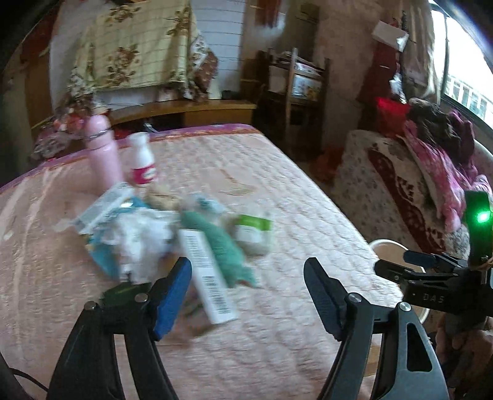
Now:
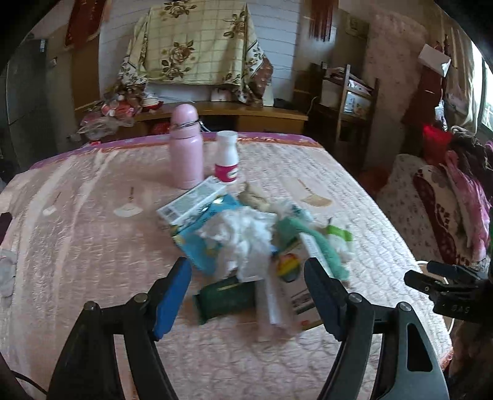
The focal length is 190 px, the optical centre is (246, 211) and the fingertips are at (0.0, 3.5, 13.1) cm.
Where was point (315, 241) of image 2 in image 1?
[203, 237]
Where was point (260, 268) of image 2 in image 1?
[153, 269]
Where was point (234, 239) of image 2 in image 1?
[126, 242]
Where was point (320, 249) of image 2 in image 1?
[208, 246]
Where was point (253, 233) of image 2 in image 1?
[147, 234]
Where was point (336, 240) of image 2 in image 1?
[249, 231]
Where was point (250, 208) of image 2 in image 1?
[147, 209]
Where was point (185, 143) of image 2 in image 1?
[99, 153]
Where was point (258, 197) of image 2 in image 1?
[164, 195]
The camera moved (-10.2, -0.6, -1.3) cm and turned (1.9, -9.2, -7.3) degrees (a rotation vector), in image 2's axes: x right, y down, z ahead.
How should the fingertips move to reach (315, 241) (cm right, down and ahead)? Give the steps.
In image 1: (203, 237)
Lens distortion: small
With the camera's turn undone = (203, 237) rotated by (-1.9, 9.2, 7.3) degrees = (231, 239)
Parallax in x = 231 − 315 = -84 px
Pixels from centre = 231 − 246 = -15 px
Depth = (focal length × move right − pixels from centre × move ahead) ÷ parallax = (190 × (-10.2) − (-15) × (-1.3)) ÷ (-84) = (-1938 − 19.5) ÷ (-84) = -1957.5 ÷ (-84) = 23.3 cm
Right of the camera ≈ 8.9 cm
Down from the camera ≈ 3.9 cm
Offset = (right, down, depth) − fingertips = (8.9, 3.9, 23.3) − (0.0, 3.5, 13.1) = (8.9, 0.4, 10.2) cm
Between the fingers? no
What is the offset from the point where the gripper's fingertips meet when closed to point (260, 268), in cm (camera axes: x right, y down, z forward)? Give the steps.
In image 1: (153, 269)
Lens distortion: too large to triangulate
Estimated depth ≈ 21.0 cm
Right of the camera ≈ 1.6 cm
Down from the camera ≈ 6.5 cm
Offset = (right, down, depth) − fingertips = (1.6, 6.5, 21.0) − (0.0, 3.5, 13.1) = (1.6, 3.0, 7.9) cm
Between the fingers? no
